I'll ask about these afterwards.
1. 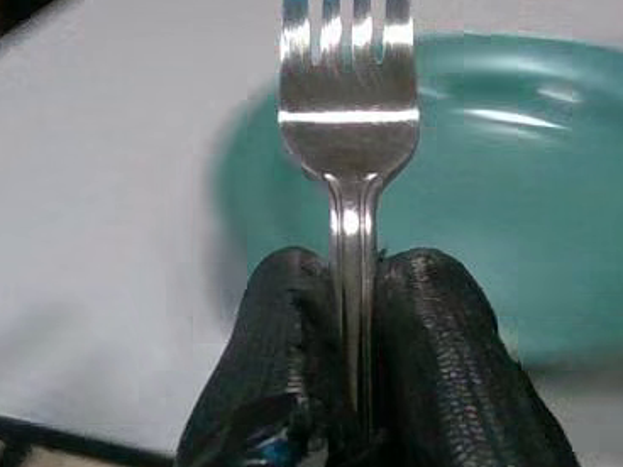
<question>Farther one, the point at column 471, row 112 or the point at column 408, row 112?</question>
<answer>the point at column 471, row 112</answer>
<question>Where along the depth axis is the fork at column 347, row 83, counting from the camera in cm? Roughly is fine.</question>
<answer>approximately 12 cm</answer>
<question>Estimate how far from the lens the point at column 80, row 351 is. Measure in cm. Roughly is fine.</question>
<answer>approximately 25 cm</answer>
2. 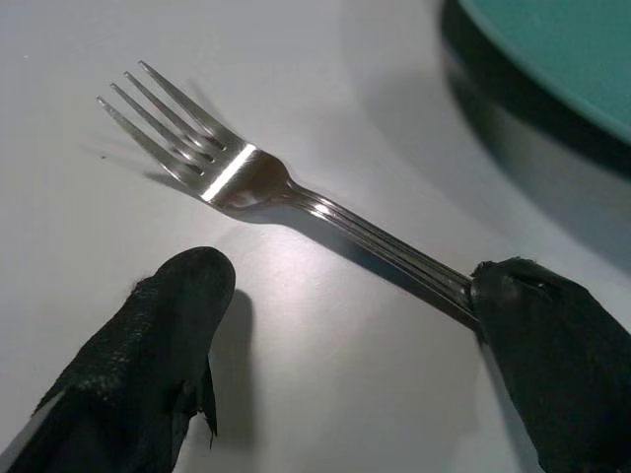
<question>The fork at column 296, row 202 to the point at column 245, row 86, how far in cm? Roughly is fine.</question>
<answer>approximately 5 cm</answer>
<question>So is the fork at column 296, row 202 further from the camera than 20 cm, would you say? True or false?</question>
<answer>false</answer>
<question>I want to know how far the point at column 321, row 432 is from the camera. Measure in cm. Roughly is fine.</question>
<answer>approximately 10 cm</answer>
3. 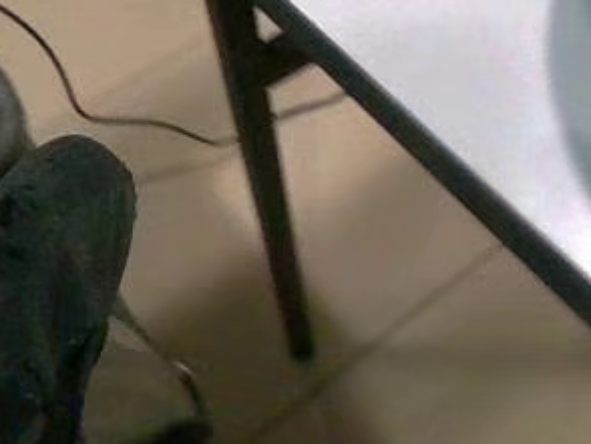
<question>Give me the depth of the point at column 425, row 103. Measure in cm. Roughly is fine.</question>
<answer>approximately 19 cm</answer>
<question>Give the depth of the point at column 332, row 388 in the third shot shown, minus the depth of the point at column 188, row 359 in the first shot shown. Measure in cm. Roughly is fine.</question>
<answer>65 cm</answer>
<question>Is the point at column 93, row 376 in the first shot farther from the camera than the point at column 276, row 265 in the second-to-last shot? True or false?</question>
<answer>true</answer>
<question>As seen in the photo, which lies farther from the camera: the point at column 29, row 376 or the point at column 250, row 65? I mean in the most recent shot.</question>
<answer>the point at column 250, row 65</answer>
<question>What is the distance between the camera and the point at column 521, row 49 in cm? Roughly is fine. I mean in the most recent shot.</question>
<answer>approximately 19 cm</answer>
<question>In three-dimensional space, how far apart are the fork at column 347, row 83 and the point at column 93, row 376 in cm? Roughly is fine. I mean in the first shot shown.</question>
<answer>approximately 17 cm</answer>
